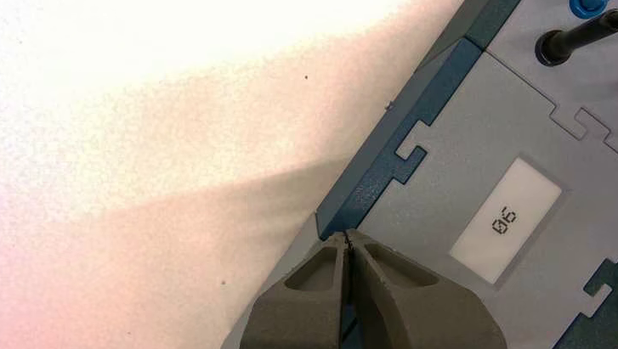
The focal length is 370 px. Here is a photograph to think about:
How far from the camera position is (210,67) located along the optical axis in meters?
0.158

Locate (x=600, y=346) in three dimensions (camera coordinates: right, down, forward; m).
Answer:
(0.123, 0.073, 0.148)

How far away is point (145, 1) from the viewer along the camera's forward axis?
0.156 meters

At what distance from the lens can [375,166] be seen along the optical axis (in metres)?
0.142

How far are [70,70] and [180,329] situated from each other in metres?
0.121

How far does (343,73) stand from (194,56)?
0.208 feet

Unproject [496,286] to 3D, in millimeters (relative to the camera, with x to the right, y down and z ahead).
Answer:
(77, 46, 147)

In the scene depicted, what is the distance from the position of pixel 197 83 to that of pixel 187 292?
92 mm

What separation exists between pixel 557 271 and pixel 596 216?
27 mm

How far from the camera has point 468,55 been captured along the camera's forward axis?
0.454 feet

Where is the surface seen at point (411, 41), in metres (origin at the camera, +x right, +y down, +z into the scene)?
(0.044, -0.058, 0.158)

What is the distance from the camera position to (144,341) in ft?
0.540

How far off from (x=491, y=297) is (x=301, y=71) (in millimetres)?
123

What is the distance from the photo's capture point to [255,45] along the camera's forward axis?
0.517 ft

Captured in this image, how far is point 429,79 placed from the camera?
0.141 m

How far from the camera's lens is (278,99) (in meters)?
0.159

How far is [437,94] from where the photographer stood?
5.49 inches
